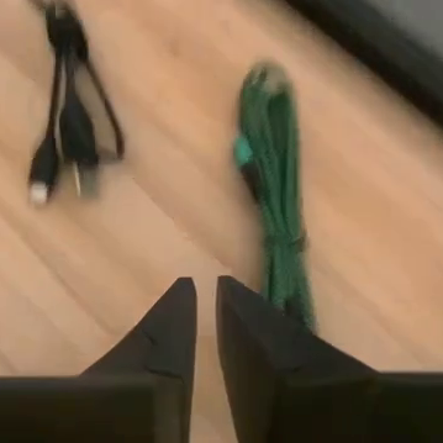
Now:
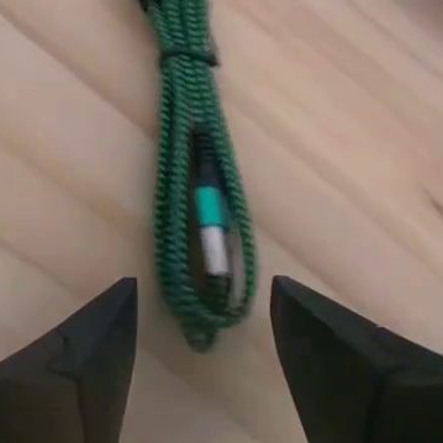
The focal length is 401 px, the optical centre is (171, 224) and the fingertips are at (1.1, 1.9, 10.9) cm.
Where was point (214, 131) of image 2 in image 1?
[301, 300]
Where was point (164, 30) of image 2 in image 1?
[270, 221]
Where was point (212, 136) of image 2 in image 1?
[300, 303]
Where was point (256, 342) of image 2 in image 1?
out of view
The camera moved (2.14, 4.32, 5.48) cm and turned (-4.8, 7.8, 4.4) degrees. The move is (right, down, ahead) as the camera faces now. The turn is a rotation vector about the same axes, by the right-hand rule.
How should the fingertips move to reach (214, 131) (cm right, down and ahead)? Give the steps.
Match in image 1: (301, 300)
Lens distortion: small
Corrected for the turn = (301, 300) rotated by (4.8, -7.8, -4.4) degrees = (246, 256)
Parallax in y = 256 - 131 = 125 px
Pixels from centre = 256 - 224 = 32 px
Depth = (focal length · move down - pixels from centre · move ahead) / parallax = (401 · 4.32 - 32 · 5.48) / 125 = (1732.32 - 175.36) / 125 = 1556.96 / 125 = 12.5 cm
Right of the camera = (x - centre x) · depth / focal length = (214 - 171) · 12.5 / 401 = 1.3 cm
Down from the camera = (y - centre y) · depth / focal length = (131 - 224) · 12.5 / 401 = -2.9 cm
From the fingertips = (right, down, depth) - fingertips = (1.3, -2.9, 12.5) - (1.1, 1.9, 10.9) = (0.2, -4.8, 1.6) cm
Between the fingers? no
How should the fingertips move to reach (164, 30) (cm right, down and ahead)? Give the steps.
Match in image 1: (270, 221)
Lens distortion: small
Corrected for the turn = (270, 221) rotated by (4.8, -7.8, -4.4) degrees = (212, 182)
Parallax in y = 182 - 30 = 152 px
Pixels from centre = 182 - 224 = -42 px
Depth = (focal length · move down - pixels from centre · move ahead) / parallax = (401 · 4.32 - (-42) · 5.48) / 152 = (1732.32 - (-230.16)) / 152 = 1962.48 / 152 = 12.9 cm
Right of the camera = (x - centre x) · depth / focal length = (164 - 171) · 12.9 / 401 = -0.2 cm
Down from the camera = (y - centre y) · depth / focal length = (30 - 224) · 12.9 / 401 = -6.2 cm
From the fingertips = (right, down, depth) - fingertips = (-0.2, -6.2, 12.9) - (1.1, 1.9, 10.9) = (-1.3, -8.1, 2.0) cm
Between the fingers? no
